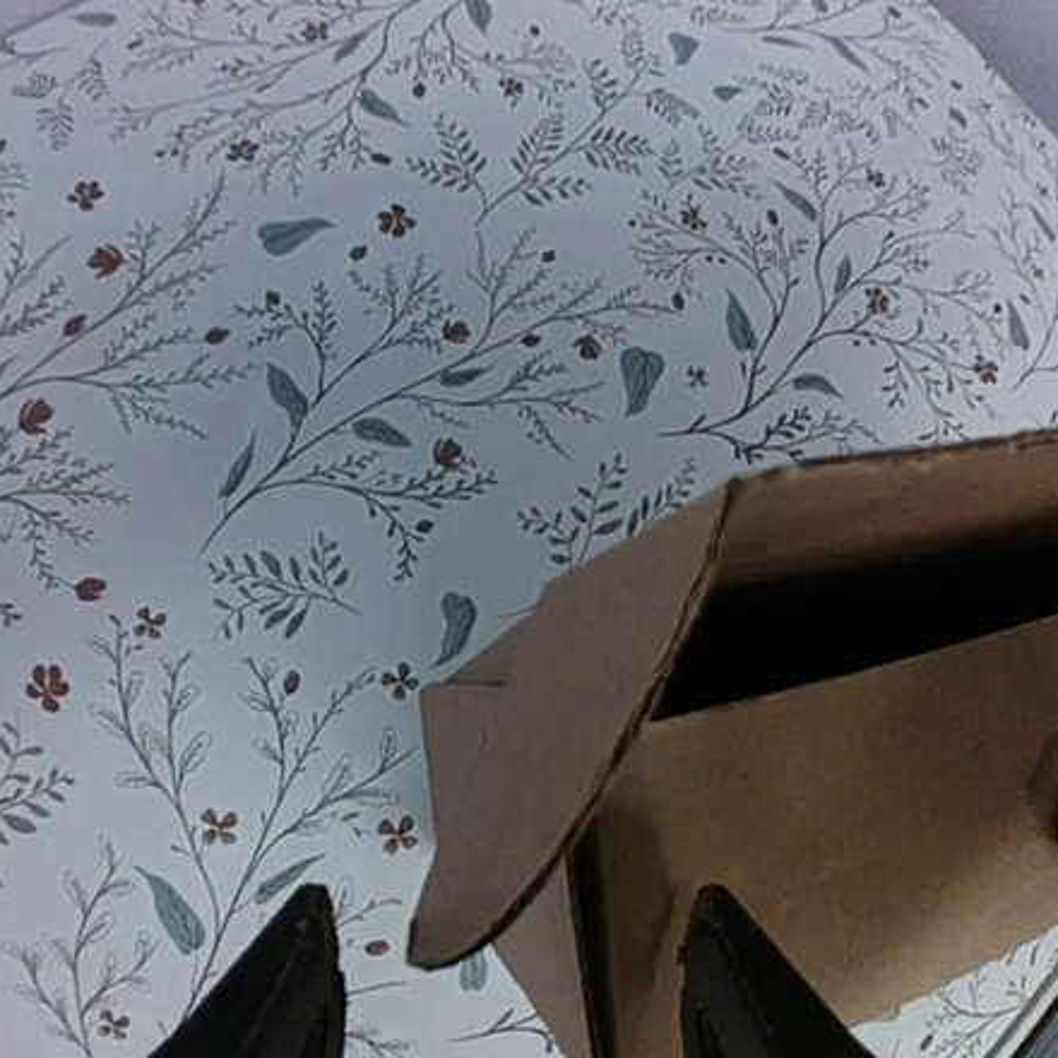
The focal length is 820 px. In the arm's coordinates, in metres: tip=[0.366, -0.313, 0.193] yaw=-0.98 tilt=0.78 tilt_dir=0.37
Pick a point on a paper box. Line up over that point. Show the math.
Paper box: pixel (801, 698)
Spot straight below the gripper: (396, 826)
Error right in the picture ≈ 0.043 m
Error up in the picture ≈ 0.029 m
Picture right, in the arm's axes = (cos(yaw), sin(yaw)) = (cos(-0.98), sin(-0.98)) = (0.557, -0.830)
Picture up, in the arm's axes = (-sin(yaw), cos(yaw)) = (0.830, 0.557)
Move = error right × picture right + error up × picture up = 0.043 × (0.557, -0.830) + 0.029 × (0.830, 0.557) = (0.048, -0.020) m
Target = tip + move = (0.366, -0.313) + (0.048, -0.020) = (0.414, -0.333) m
Distance to move = √(0.048² + (-0.020)²) = 0.052 m
Lined up already (within 0.02 m)? 0.052 ≥ 0.02, so no
